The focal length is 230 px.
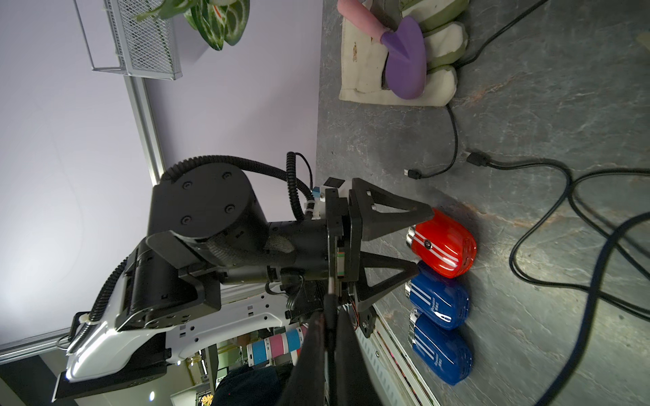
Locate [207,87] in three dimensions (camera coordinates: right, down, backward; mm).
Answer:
(-269, -230, -511)

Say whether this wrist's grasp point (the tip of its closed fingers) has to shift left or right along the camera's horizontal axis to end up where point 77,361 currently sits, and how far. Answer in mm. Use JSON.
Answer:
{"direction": "left", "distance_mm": 289}

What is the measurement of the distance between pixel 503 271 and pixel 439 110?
0.531 ft

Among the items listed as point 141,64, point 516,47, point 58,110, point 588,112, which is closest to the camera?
point 588,112

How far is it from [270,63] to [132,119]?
32.0 cm

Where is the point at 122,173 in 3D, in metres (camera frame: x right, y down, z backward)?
(-0.469, -0.051, -0.521)

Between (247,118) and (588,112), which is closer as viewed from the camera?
(588,112)

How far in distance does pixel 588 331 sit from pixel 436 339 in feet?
0.41

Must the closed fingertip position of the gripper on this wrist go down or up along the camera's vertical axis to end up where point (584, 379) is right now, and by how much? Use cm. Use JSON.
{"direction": "down", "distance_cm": 7.1}

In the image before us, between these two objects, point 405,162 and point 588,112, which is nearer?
point 588,112

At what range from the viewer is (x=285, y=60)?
1.765 feet

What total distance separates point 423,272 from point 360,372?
221 mm

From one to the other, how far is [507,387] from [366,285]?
6.56 inches

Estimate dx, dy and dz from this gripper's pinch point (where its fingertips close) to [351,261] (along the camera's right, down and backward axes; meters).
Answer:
(0.018, -0.006, -0.076)

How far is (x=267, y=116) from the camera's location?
578mm

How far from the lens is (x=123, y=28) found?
34.4 centimetres

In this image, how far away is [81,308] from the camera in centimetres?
61.4

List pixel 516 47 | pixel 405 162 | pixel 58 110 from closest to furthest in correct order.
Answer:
pixel 516 47 → pixel 405 162 → pixel 58 110

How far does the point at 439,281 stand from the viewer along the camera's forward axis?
244 mm

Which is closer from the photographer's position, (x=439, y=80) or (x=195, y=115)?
(x=439, y=80)

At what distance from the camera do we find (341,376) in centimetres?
6.4

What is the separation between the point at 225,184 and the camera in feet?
0.52

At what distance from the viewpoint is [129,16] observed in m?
0.35

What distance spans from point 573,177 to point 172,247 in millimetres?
275

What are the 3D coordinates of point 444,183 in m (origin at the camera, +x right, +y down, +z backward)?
(0.131, -0.015, -0.252)

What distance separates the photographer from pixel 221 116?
545 mm

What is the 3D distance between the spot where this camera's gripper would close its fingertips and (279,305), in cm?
39.2
